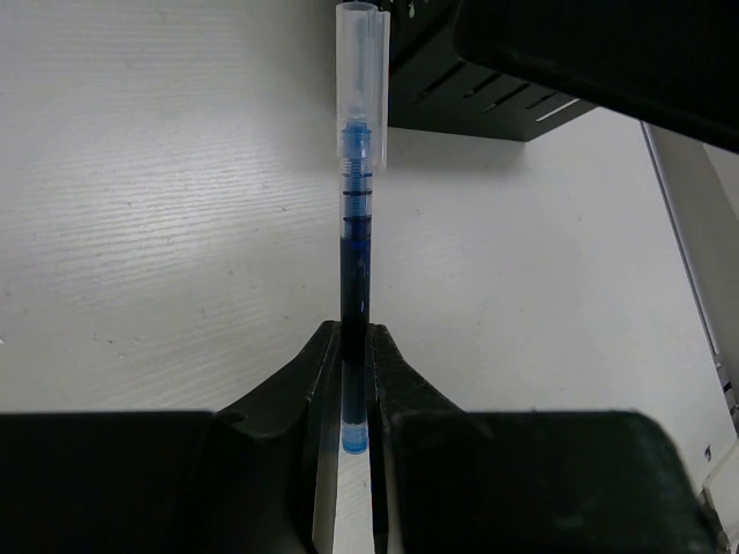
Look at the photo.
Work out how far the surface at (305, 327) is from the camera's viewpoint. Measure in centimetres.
Its depth is about 26.0 centimetres.

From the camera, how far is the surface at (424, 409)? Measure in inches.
About 3.0 inches.

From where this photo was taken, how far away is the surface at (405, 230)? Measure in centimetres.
It's about 31.0 centimetres away.

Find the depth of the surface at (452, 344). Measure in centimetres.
31.6 centimetres from the camera.

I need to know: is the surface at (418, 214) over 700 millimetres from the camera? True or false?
False

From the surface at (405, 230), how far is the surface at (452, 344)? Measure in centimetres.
8.6 centimetres or so.

